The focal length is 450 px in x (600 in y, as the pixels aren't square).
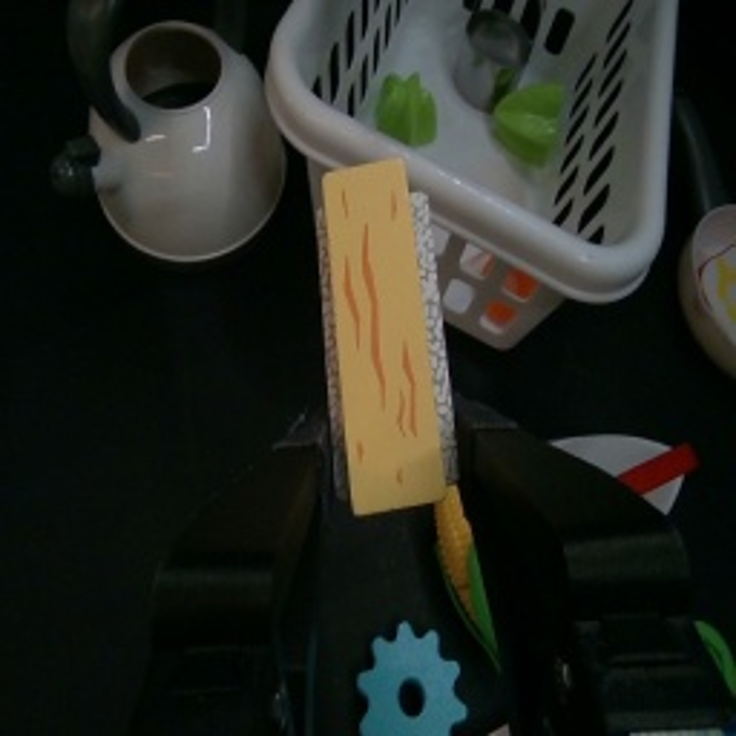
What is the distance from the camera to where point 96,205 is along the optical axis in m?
0.270

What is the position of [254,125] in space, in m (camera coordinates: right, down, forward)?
(-0.063, -0.098, 0.245)

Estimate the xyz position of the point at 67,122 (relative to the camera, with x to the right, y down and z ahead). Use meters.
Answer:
(-0.195, -0.118, 0.288)

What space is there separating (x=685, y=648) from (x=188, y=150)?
9.50 inches

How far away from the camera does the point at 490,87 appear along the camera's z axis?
0.996 feet

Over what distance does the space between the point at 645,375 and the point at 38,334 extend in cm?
34.7

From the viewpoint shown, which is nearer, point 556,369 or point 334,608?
point 334,608

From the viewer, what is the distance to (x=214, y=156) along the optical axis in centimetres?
23.3

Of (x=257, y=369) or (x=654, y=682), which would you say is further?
(x=257, y=369)

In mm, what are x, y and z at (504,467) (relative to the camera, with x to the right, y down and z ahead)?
(29, 16, 97)

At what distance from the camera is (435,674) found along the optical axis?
7.79 inches

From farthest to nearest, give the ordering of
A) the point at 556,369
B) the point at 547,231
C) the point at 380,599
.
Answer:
1. the point at 556,369
2. the point at 380,599
3. the point at 547,231

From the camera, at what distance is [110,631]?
0.639 ft

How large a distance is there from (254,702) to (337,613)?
0.151 m

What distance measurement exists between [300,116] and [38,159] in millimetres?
203

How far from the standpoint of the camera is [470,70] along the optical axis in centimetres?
30.6

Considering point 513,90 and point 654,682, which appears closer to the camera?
point 654,682

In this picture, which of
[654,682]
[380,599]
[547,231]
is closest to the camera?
[654,682]

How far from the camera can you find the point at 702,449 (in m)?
0.260

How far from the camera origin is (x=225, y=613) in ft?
0.230

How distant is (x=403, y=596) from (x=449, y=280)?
0.118m

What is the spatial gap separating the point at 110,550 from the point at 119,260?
125mm

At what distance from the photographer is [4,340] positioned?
235 millimetres
